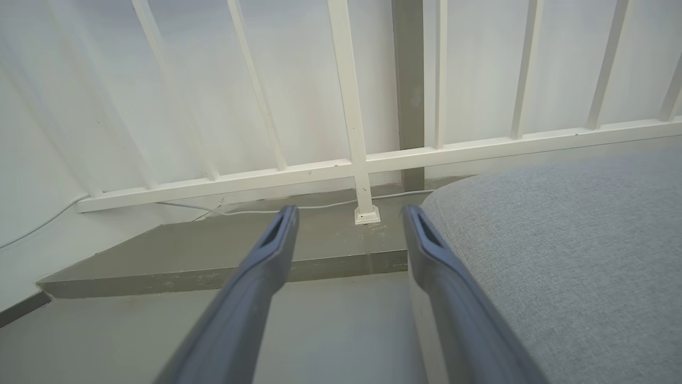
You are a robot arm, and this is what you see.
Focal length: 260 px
Tell me the distance between the camera and the white railing @ column 351, row 106. Use inches.
Answer:
23.1
From the camera, how far is the surface at column 152, row 243? Use inches.
Answer:
31.9
what depth is the low grey step @ column 213, row 251 at
Use inches.
Answer:
28.8
depth from camera for the surface at column 317, row 119
Use inches.
Answer:
33.6
